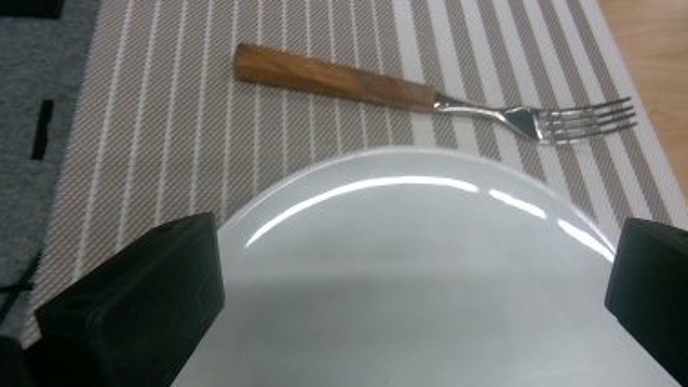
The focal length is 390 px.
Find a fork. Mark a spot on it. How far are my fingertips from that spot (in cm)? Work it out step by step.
Where the fingertips would meet: at (413, 239), depth ≈ 11.2 cm
Fork: at (429, 95), depth ≈ 20.0 cm
Forward = object depth - fingertip depth = 20.0 - 11.2 = 8.8 cm
Right of the fingertips ≈ 1.7 cm
Down from the fingertips ≈ -6.8 cm
Distance = √(forward² + right² + down²) = √(8.8² + 1.7² + (-6.8)²) = 11.3 cm
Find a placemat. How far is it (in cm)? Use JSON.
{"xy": [157, 135], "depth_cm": 17.3}
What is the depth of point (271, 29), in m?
0.209
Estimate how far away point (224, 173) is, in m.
0.172
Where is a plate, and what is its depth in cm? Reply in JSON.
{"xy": [420, 298], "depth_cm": 16.1}
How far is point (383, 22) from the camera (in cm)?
22.6
